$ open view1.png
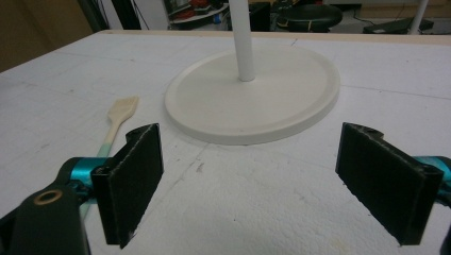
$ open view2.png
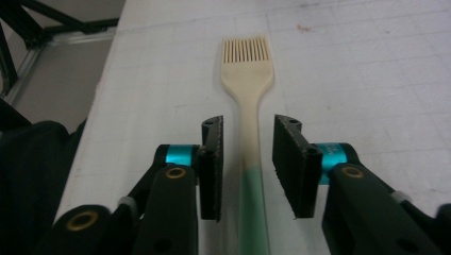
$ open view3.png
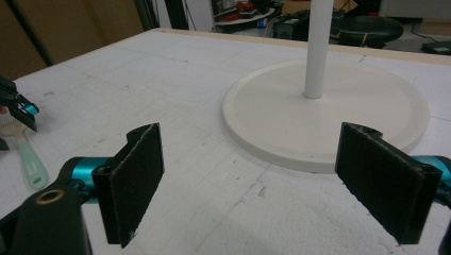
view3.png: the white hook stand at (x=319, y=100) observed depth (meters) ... 0.249
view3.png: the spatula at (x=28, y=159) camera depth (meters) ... 0.260
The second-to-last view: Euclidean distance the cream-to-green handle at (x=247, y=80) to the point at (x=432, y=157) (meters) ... 0.099
